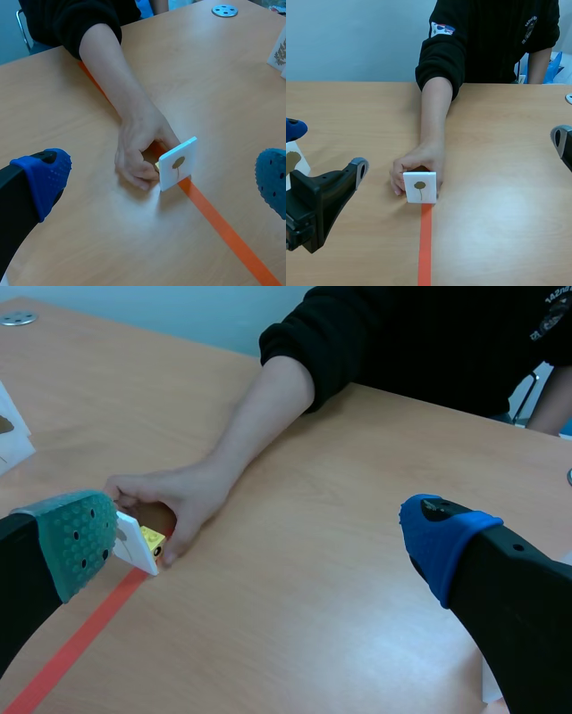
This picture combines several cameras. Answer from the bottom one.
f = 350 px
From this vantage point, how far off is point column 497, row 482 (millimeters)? Approximately 482 mm
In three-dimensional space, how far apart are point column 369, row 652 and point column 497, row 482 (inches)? Approximately 12 in
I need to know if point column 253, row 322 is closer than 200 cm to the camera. Yes
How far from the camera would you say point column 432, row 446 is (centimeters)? Approximately 53 cm
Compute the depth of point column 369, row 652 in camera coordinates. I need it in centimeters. Approximately 32 cm
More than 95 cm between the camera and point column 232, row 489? No
